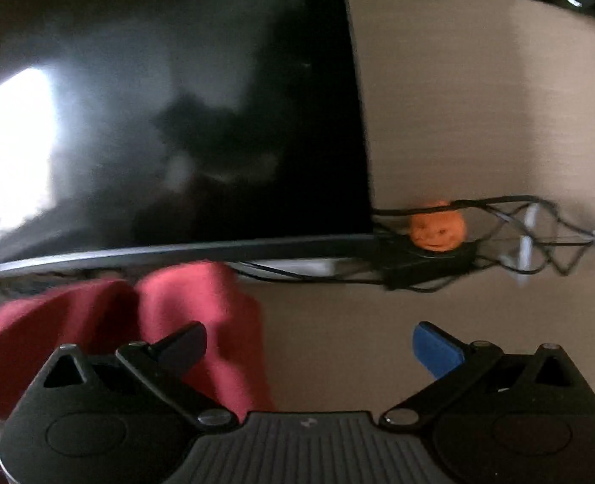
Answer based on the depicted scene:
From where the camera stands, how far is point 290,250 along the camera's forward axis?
0.683ft

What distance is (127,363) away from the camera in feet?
0.239

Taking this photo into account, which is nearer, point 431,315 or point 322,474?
point 322,474

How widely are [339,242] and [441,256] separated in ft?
0.435

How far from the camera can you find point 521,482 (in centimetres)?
3.0

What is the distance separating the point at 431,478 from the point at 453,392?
0.027 metres

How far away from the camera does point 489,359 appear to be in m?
0.072

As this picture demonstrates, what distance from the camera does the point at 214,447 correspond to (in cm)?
4.6

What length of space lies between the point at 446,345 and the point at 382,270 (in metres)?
0.200

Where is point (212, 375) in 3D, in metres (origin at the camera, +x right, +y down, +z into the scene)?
(-0.035, 0.054, 0.118)

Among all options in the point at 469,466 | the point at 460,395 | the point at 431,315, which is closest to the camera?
the point at 469,466

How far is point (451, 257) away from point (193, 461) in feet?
0.932

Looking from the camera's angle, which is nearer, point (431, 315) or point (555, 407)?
point (555, 407)

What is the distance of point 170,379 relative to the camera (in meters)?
0.070

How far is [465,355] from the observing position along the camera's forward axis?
82mm

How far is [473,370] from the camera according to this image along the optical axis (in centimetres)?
6.9

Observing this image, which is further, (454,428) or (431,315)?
(431,315)

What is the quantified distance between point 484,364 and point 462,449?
0.116 feet

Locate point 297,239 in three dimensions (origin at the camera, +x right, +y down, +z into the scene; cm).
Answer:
(0.0, -0.2, 20.3)

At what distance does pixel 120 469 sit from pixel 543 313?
0.316 meters

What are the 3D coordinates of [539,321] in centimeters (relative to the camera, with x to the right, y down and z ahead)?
(21.6, 7.0, 21.7)

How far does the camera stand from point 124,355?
7.7cm

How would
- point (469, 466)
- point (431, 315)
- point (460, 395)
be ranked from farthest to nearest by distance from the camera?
point (431, 315) > point (460, 395) > point (469, 466)
